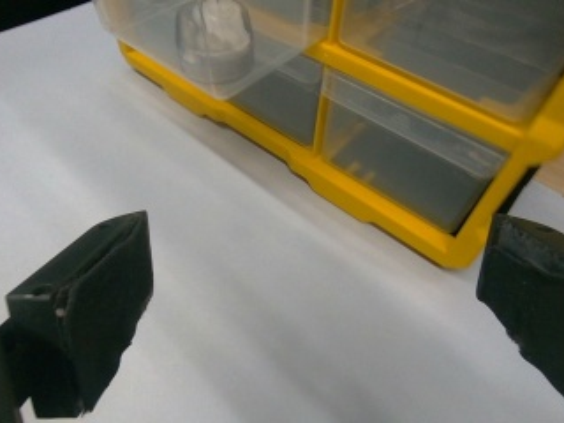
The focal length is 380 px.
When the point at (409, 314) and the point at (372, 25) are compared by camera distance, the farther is the point at (409, 314).
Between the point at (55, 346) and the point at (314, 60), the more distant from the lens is the point at (314, 60).
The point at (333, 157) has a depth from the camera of 12 inches.
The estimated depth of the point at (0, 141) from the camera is 13 inches.
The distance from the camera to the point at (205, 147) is 14 inches.
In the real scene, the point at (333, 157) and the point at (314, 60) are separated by 3 inches, point to point.
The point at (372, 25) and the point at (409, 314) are 7 inches apart.
